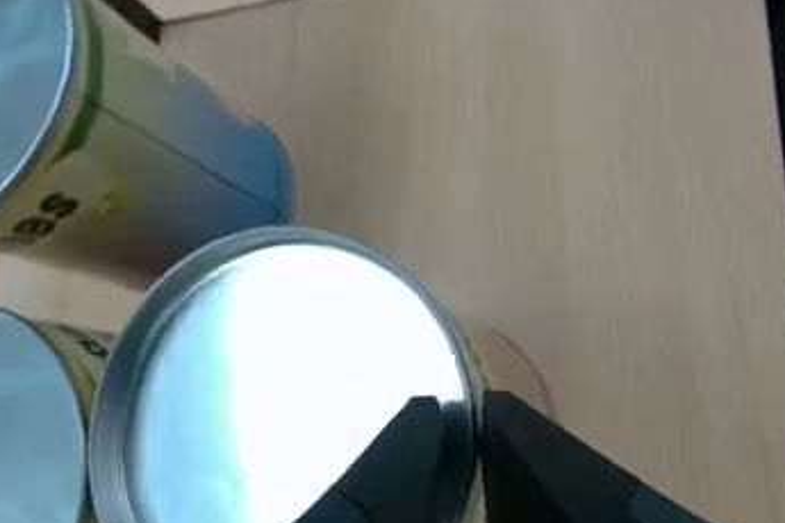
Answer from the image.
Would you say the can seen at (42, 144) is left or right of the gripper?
Left!
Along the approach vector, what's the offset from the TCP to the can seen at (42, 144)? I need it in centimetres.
The can seen at (42, 144): 4.8cm.
